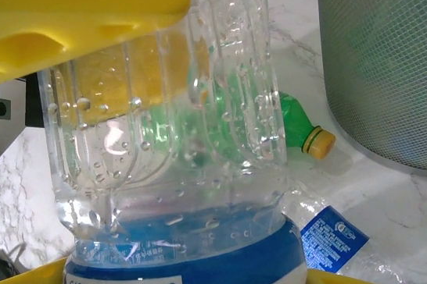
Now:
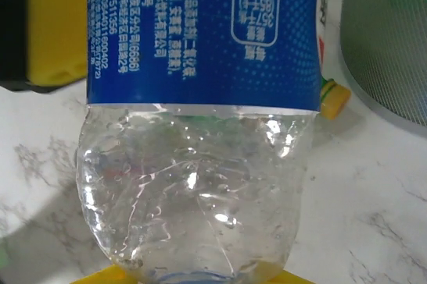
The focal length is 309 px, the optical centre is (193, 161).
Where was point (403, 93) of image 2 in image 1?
[377, 136]
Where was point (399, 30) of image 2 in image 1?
[362, 91]
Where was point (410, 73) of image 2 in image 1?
[378, 122]
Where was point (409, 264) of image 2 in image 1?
[394, 282]
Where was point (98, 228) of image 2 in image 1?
moved
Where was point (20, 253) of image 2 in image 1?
hidden
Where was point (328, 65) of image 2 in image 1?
[318, 112]
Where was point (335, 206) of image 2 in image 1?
hidden
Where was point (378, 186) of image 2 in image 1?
[364, 215]
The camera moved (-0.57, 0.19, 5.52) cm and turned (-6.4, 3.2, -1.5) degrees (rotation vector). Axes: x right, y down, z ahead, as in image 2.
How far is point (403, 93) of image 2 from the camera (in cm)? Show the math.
In image 1: (377, 136)
Lens distortion: small
Without the rotation = (377, 136) rotated by (6.4, -3.2, 1.5) degrees = (358, 107)
Disparity in x = 358 - 403 = -45 px
Pixels from centre = 358 - 193 = 165 px
Depth = (focal length * move right - pixels from centre * move ahead) / disparity = (309 * (-0.57) - 165 * 5.52) / (-45) = (-176.13 - 910.8) / (-45) = -1086.93 / (-45) = 24.2 cm
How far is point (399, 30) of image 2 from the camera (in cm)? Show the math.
In image 1: (362, 91)
Lens distortion: small
Without the rotation = (362, 91) rotated by (6.4, -3.2, 1.5) degrees = (347, 61)
Disparity in x = 347 - 399 = -52 px
Pixels from centre = 347 - 193 = 154 px
Depth = (focal length * move right - pixels from centre * move ahead) / disparity = (309 * (-0.57) - 154 * 5.52) / (-52) = (-176.13 - 850.08) / (-52) = -1026.21 / (-52) = 19.7 cm
